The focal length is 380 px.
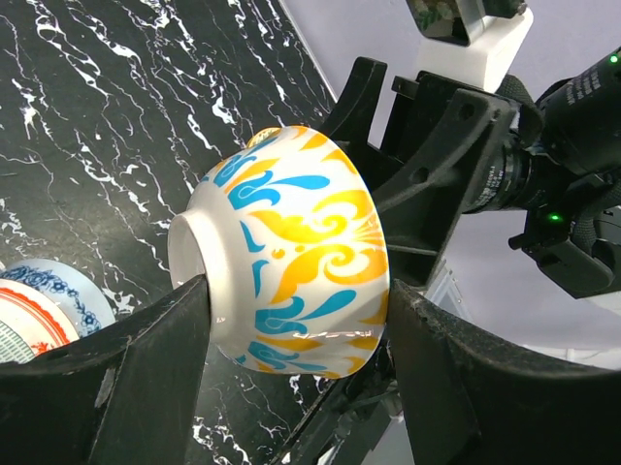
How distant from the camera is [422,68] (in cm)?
21.2

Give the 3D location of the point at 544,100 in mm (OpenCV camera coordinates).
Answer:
(143, -80, 223)

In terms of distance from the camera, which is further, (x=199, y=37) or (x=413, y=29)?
(x=413, y=29)

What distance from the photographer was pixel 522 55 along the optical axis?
551 millimetres

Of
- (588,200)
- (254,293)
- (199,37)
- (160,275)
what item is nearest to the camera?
(254,293)

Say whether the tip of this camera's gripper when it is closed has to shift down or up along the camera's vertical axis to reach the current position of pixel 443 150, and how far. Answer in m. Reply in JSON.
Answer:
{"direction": "up", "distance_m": 0.057}

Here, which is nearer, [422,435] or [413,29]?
[422,435]

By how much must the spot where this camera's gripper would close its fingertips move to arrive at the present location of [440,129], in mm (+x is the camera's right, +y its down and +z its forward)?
(64, -67, 25)

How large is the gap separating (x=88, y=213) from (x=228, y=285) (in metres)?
0.336

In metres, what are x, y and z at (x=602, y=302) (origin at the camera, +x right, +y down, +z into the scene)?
(0.219, 0.050, 0.275)

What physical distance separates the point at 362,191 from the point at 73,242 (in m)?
0.362

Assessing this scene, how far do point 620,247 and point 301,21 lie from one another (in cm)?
63.0

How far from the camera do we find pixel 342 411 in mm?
563

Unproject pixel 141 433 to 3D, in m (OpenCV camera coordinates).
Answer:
(-0.034, 0.041, 0.078)

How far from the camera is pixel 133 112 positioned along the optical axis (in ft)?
1.494

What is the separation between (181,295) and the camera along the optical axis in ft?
0.380

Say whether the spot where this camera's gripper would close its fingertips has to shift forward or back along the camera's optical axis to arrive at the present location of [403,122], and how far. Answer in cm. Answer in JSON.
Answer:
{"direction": "forward", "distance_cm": 8.1}

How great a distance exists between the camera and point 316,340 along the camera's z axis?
0.140m

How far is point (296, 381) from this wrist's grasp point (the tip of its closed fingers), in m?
0.421

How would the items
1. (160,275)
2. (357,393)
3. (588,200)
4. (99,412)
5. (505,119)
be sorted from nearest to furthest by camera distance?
1. (99,412)
2. (505,119)
3. (588,200)
4. (160,275)
5. (357,393)

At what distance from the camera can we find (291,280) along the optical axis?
0.431ft

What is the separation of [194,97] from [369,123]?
35.6 centimetres

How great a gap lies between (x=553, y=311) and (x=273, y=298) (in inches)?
31.33

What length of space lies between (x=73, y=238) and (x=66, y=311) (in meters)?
0.139

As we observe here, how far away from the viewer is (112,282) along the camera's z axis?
405mm

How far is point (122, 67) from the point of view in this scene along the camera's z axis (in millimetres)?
458

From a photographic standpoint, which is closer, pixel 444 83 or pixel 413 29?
pixel 444 83
